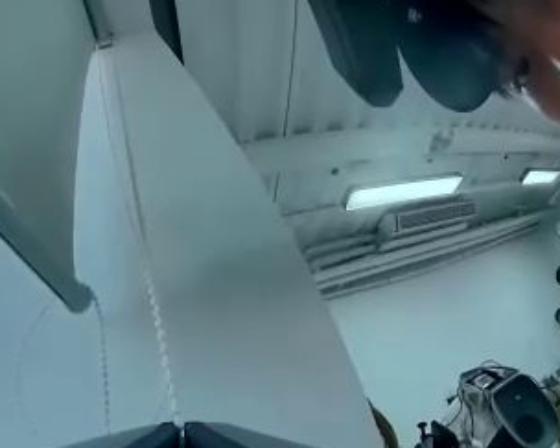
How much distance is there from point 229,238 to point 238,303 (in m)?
0.069

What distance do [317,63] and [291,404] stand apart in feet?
5.533

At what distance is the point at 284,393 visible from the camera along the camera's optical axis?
0.612 feet

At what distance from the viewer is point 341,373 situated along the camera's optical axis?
8.03 inches

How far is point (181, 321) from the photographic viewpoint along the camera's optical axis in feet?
0.679

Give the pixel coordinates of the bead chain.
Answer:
(179, 445)

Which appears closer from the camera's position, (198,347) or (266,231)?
(198,347)

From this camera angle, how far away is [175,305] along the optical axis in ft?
0.708

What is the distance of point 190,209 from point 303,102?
1.557 metres

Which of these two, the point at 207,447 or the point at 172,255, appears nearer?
the point at 207,447

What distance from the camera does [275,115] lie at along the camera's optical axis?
1.653m

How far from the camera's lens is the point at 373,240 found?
114.65 inches

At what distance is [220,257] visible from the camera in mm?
254

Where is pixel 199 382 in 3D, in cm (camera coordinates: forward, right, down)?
(17.9, -5.3, 11.7)

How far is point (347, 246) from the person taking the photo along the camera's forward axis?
2.794 metres

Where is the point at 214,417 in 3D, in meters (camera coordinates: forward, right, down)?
(0.164, -0.038, 0.137)

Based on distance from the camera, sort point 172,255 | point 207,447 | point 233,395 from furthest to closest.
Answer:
point 172,255 → point 233,395 → point 207,447

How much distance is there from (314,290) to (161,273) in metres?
0.138
